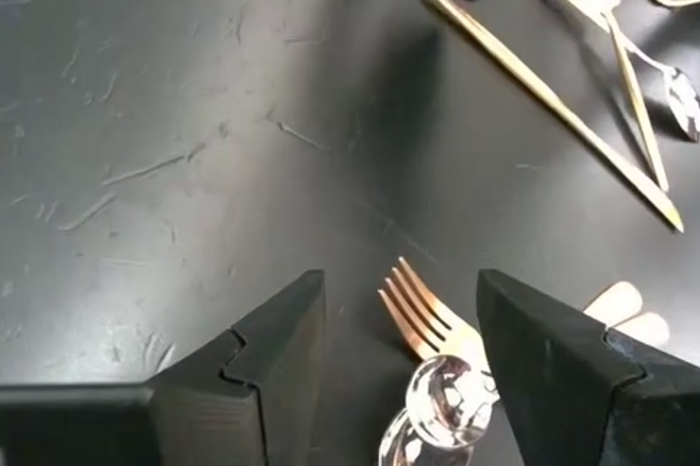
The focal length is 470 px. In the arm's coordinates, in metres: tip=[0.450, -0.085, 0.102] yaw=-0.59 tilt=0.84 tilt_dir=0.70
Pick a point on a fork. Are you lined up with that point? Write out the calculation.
Fork: at (417, 313)
Going straight down, the gripper lands at: (315, 355)
Gap right in the picture ≈ 0.045 m
Gap up in the picture ≈ 0.019 m
Picture right, in the arm's axes = (cos(yaw), sin(yaw)) = (cos(-0.59), sin(-0.59)) = (0.831, -0.556)
Picture up, in the arm's axes = (-sin(yaw), cos(yaw)) = (0.556, 0.831)
Move = gap right × picture right + gap up × picture up = 0.045 × (0.831, -0.556) + 0.019 × (0.556, 0.831) = (0.048, -0.009) m
Target = tip + move = (0.450, -0.085) + (0.048, -0.009) = (0.498, -0.094) m
Distance to move = √(0.048² + (-0.009)²) = 0.049 m
Lined up (within 0.02 m)? 0.049 ≥ 0.02, so no
